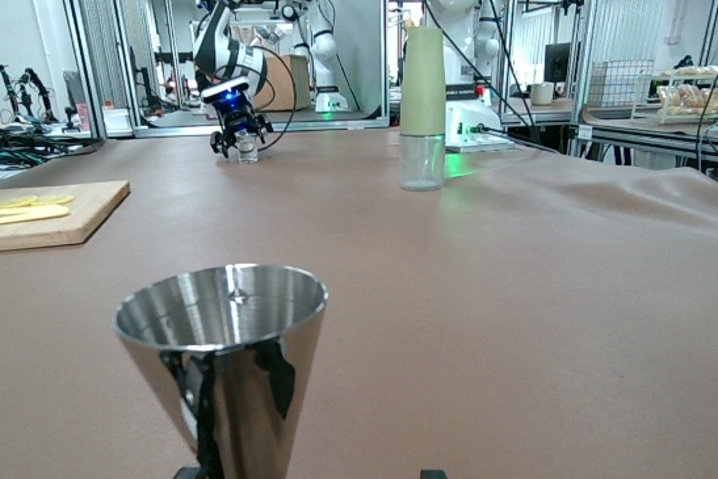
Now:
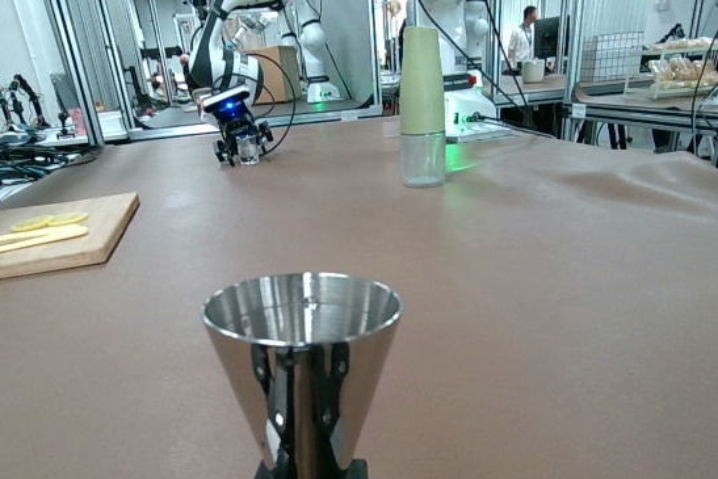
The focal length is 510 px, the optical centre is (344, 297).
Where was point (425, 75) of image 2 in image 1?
[427, 76]
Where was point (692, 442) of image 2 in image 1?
[685, 450]
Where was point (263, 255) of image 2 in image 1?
[246, 244]
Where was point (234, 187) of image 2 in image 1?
[229, 181]
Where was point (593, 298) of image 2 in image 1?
[586, 300]
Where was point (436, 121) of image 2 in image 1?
[436, 123]
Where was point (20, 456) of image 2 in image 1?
out of view
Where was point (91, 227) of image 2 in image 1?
[73, 209]
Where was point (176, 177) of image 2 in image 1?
[172, 171]
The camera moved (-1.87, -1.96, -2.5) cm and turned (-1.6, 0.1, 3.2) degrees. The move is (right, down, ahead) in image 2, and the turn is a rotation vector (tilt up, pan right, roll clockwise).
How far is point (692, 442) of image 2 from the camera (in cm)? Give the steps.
Match in image 1: (685, 450)
Lens distortion: small
Without the rotation = (685, 450) rotated by (1.6, -0.1, -3.2) degrees = (689, 415)
Shift in y = 415 - 442 = -27 px
Pixels from centre = 415 - 297 = 118 px
Depth = (focal length · move down - pixels from centre · move ahead) / shift = (510 · (-1.96) - 118 · (-2.5)) / (-27) = (-999.6 - (-295)) / (-27) = -704.6 / (-27) = 26.1 cm
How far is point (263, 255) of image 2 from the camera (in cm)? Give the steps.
Match in image 1: (246, 244)
Lens distortion: small
Without the rotation = (246, 244) rotated by (1.6, -0.1, -3.2) degrees = (242, 235)
Shift in x = 242 - 263 = -21 px
Pixels from centre = 242 - 344 = -102 px
Depth = (focal length · move right - pixels from centre · move ahead) / shift = (510 · (-1.87) - (-102) · (-2.5)) / (-21) = (-953.7 - 255) / (-21) = -1208.7 / (-21) = 57.6 cm
